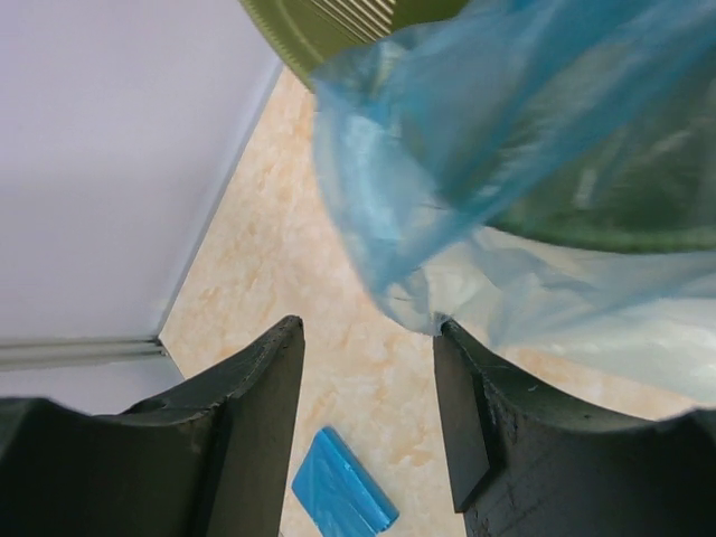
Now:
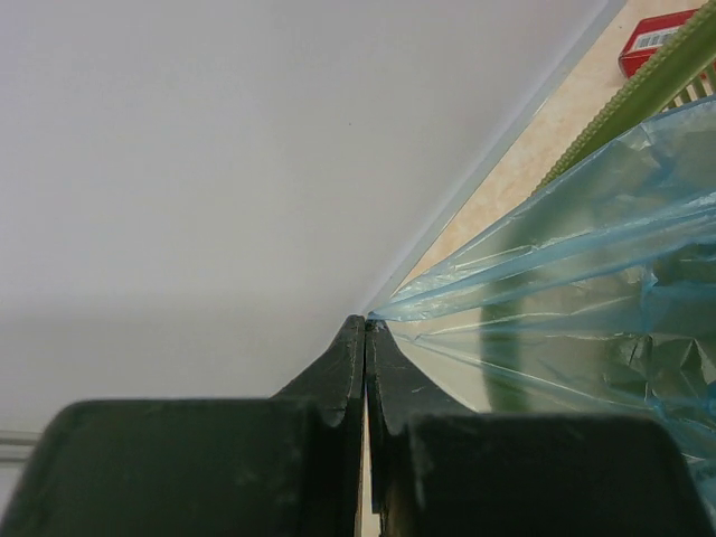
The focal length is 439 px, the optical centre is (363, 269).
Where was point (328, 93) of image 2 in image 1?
out of view
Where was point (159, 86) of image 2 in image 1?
out of view
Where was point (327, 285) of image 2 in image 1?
[179, 144]
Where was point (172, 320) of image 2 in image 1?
[9, 195]
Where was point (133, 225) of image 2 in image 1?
out of view
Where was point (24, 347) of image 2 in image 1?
out of view
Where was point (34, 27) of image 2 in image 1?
out of view
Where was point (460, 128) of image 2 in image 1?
out of view
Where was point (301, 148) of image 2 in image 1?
out of view
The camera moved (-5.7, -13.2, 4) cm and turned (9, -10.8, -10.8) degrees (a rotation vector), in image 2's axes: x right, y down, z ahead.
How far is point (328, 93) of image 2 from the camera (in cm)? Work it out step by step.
Same point in image 1: out of view, so can't triangulate
Estimated depth ≈ 47.2 cm
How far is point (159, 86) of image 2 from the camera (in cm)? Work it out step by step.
Same point in image 1: out of view, so can't triangulate
Estimated depth ≈ 40.4 cm
